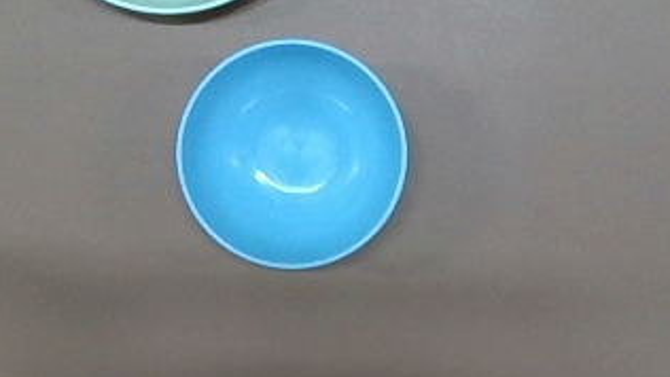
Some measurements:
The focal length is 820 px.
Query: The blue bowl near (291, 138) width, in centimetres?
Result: around 13.6 cm
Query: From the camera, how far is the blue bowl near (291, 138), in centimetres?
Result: around 52.1 cm
